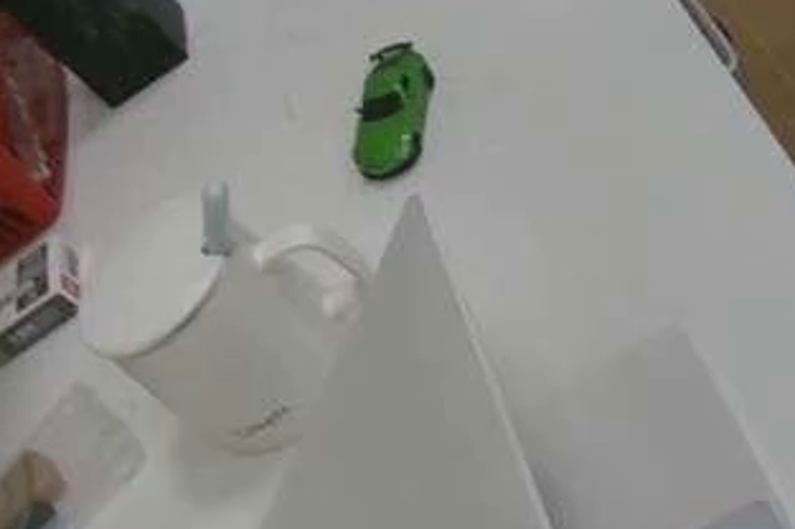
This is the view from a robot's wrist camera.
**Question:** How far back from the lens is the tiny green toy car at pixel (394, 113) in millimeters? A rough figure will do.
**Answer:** 532

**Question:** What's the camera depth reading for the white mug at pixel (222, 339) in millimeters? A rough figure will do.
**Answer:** 424

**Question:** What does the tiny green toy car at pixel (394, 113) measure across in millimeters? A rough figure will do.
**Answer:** 37

